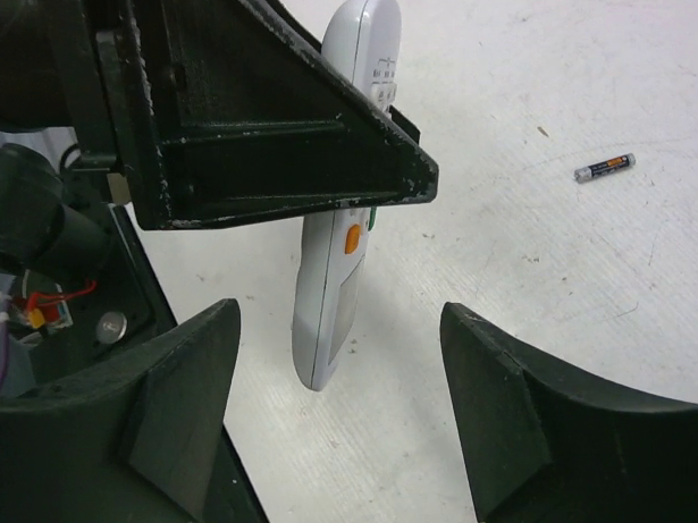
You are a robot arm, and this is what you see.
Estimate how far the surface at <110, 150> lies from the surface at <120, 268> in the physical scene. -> ~32.3 cm.
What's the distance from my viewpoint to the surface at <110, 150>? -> ~11.9 cm.
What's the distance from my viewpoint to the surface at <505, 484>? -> ~9.1 cm.
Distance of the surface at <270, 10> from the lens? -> ~11.0 cm.
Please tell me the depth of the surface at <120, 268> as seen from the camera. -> ~40.6 cm.
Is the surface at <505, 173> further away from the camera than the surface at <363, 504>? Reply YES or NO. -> YES.
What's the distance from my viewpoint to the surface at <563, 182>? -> ~34.8 cm.
